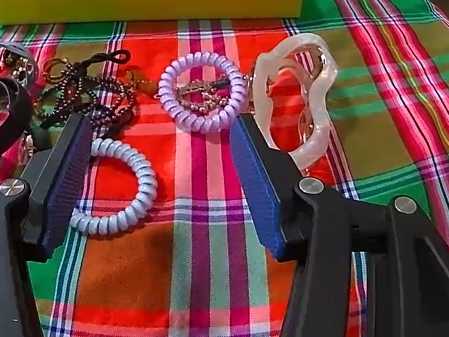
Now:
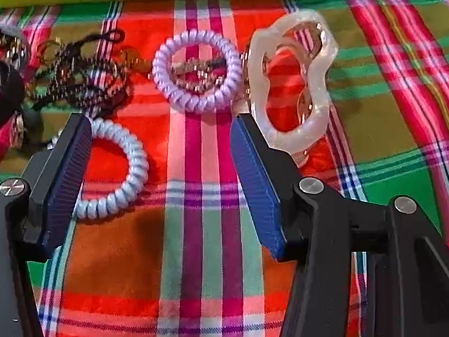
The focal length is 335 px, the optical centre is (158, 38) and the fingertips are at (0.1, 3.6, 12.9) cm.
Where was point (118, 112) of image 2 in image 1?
[125, 131]
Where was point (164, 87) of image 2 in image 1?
[170, 107]
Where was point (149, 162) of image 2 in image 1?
[157, 180]
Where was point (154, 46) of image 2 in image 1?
[160, 68]
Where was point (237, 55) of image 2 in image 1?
[241, 76]
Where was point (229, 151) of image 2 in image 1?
[233, 167]
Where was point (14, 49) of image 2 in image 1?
[20, 68]
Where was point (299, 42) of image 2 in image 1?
[299, 64]
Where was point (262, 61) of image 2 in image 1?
[265, 83]
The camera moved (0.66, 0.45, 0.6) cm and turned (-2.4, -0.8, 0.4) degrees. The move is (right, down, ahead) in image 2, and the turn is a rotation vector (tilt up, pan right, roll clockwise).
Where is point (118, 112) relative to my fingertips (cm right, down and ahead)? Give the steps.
In image 1: (125, 131)
Lens distortion: small
With the camera's turn undone = (125, 131) rotated by (2.4, 0.8, -0.4) degrees = (131, 116)
Shift in x = 131 - 118 = 13 px
Pixels from centre = 131 - 158 = -27 px
Depth = (focal length * move right - pixels from centre * move ahead) / shift = (335 * 0.66 - (-27) * 0.6) / 13 = (221.1 - (-16.2)) / 13 = 237.3 / 13 = 18.3 cm
Right of the camera = (x - centre x) * depth / focal length = (118 - 158) * 18.3 / 335 = -2.2 cm
Down from the camera = (y - centre y) * depth / focal length = (112 - 38) * 18.3 / 335 = 4.0 cm
From the fingertips = (right, down, depth) - fingertips = (-2.2, 4.0, 18.3) - (0.1, 3.6, 12.9) = (-2.3, 0.4, 5.4) cm
Between the fingers? no
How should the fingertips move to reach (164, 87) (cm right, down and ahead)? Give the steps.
In image 1: (170, 107)
Lens distortion: small
With the camera's turn undone = (170, 107) rotated by (2.4, 0.8, -0.4) degrees = (175, 92)
Shift in x = 175 - 164 = 11 px
Pixels from centre = 175 - 158 = 17 px
Depth = (focal length * move right - pixels from centre * move ahead) / shift = (335 * 0.66 - 17 * 0.6) / 11 = (221.1 - 10.2) / 11 = 210.9 / 11 = 19.2 cm
Right of the camera = (x - centre x) * depth / focal length = (164 - 158) * 19.2 / 335 = 0.3 cm
Down from the camera = (y - centre y) * depth / focal length = (87 - 38) * 19.2 / 335 = 2.8 cm
From the fingertips = (right, down, depth) - fingertips = (0.3, 2.8, 19.2) - (0.1, 3.6, 12.9) = (0.2, -0.8, 6.3) cm
Between the fingers? no
